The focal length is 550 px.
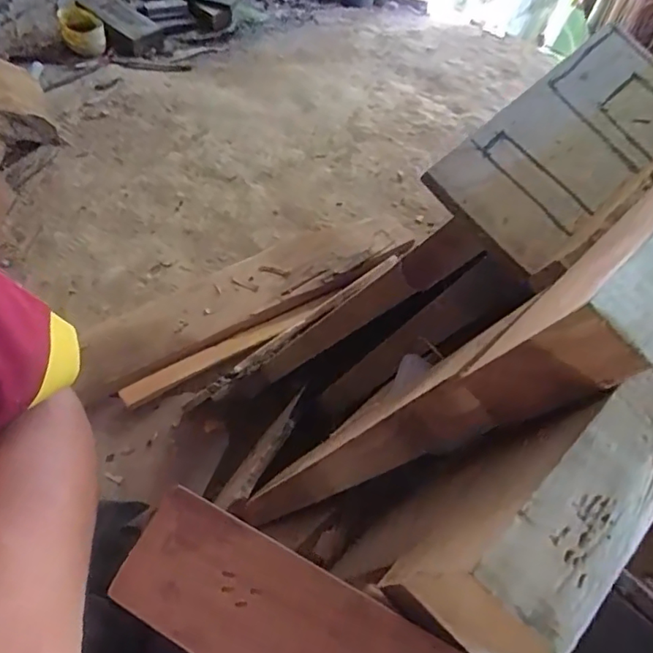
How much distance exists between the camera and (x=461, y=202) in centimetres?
42.9

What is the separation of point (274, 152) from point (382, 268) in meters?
0.565

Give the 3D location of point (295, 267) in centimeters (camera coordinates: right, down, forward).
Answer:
(-7.6, -13.5, 124.6)

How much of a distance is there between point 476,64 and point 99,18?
4.764 feet

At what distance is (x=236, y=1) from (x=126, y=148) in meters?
1.174

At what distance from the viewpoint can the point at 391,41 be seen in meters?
2.262

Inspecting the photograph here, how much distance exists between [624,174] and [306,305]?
0.759 m

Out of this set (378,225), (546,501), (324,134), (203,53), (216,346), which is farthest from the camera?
(203,53)

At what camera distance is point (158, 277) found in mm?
1265

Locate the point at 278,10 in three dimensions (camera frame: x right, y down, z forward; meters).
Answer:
(-0.217, -1.377, 2.396)

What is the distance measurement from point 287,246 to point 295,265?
98mm

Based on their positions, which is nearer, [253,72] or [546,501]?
[546,501]

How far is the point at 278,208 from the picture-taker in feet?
4.744

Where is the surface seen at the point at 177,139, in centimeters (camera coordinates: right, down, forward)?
(-44.4, -55.4, 158.3)

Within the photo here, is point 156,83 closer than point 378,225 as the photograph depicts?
No

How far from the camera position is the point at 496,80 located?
2239mm

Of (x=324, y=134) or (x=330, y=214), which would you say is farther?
(x=324, y=134)

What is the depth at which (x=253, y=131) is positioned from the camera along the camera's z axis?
1.642m

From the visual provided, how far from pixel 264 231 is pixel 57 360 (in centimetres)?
113.5

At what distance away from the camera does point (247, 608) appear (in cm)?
23.0

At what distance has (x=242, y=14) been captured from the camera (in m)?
2.246

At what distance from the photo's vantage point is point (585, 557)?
20.1 centimetres

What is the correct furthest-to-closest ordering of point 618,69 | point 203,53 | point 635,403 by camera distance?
point 203,53 → point 618,69 → point 635,403
